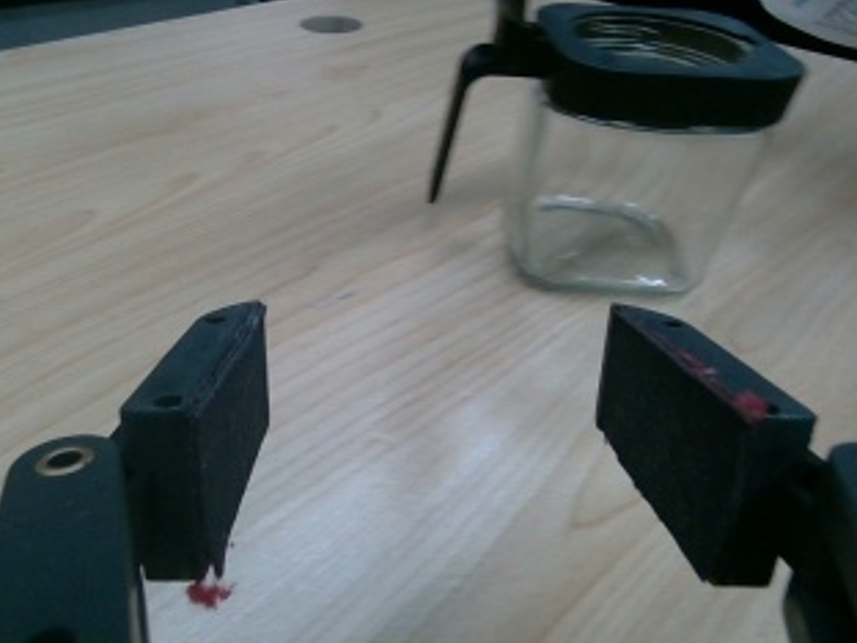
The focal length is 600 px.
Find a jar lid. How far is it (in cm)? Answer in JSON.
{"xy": [674, 70], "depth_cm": 16.7}
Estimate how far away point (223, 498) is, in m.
0.08
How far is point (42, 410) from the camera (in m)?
0.17
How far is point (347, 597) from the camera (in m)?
0.14
